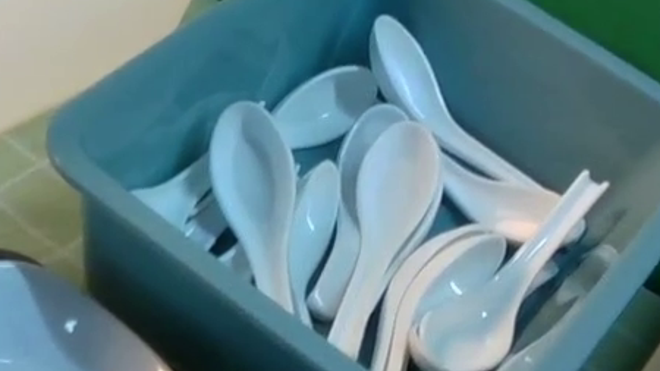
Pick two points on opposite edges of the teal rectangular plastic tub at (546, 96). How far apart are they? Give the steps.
Physical size ≈ 21.6 cm
Edge pixels: (162, 42), (590, 351)
Size in the image = √((590 - 162)² + (351 - 42)²) = 528 px
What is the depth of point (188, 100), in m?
0.60
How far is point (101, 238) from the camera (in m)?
0.54
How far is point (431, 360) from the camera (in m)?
0.56
